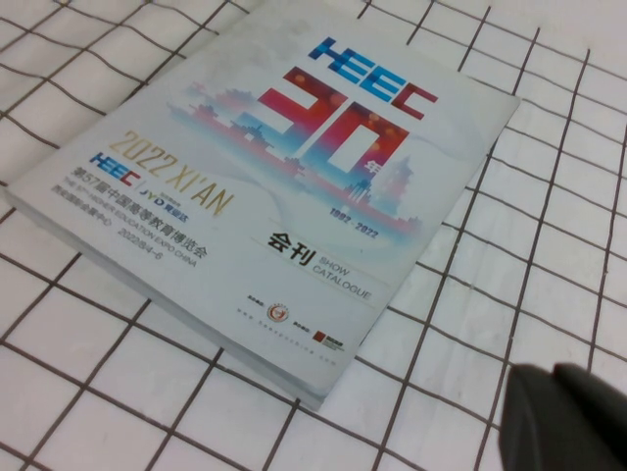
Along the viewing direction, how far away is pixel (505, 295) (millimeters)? Roughly 378 mm.
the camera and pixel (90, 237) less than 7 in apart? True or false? False.
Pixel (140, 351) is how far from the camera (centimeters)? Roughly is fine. Approximately 31 cm.
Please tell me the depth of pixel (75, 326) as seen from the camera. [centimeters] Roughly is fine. That's 32 cm.
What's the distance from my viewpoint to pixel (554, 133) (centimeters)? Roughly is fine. Looks like 48 cm.
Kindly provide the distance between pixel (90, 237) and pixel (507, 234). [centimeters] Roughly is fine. My estimate is 27 cm.
